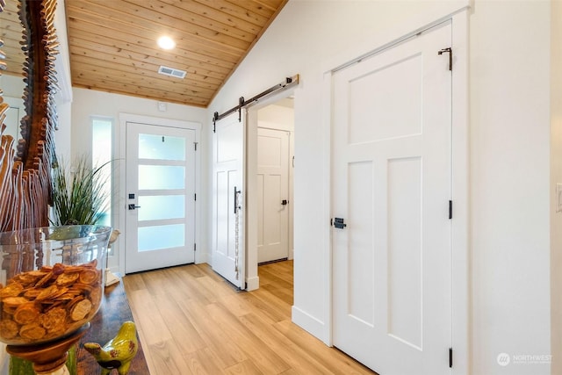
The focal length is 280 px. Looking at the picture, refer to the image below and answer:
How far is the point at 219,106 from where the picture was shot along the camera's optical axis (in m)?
3.71

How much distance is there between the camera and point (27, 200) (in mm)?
902

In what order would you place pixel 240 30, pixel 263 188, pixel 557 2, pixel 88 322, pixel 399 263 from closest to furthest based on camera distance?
1. pixel 88 322
2. pixel 557 2
3. pixel 399 263
4. pixel 240 30
5. pixel 263 188

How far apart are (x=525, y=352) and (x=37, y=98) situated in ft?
7.01

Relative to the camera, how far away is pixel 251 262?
310 cm

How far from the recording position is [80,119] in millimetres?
3195

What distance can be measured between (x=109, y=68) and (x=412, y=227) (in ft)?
11.0

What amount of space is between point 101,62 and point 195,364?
119 inches

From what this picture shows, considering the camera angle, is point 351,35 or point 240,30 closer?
point 351,35

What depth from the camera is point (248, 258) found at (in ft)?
10.1

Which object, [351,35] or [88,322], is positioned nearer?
[88,322]

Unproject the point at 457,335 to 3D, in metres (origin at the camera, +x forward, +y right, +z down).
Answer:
(1.36, 0.87, 0.73)

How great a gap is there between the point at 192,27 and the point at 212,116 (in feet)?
4.45

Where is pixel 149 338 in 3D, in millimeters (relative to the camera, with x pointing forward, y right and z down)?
(2127, -1011, 1164)

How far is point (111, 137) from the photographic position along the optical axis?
3465mm

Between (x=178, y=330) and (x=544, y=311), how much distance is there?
7.56ft

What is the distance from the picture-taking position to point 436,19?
1424 mm

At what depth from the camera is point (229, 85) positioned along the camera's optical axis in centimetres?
343

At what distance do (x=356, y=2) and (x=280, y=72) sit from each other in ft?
2.92

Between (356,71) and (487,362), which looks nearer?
(487,362)

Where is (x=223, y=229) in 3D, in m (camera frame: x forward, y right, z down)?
(3.49, -0.73, 0.53)

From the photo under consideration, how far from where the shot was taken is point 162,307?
2.64 metres

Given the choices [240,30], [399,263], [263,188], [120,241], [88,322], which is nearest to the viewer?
[88,322]
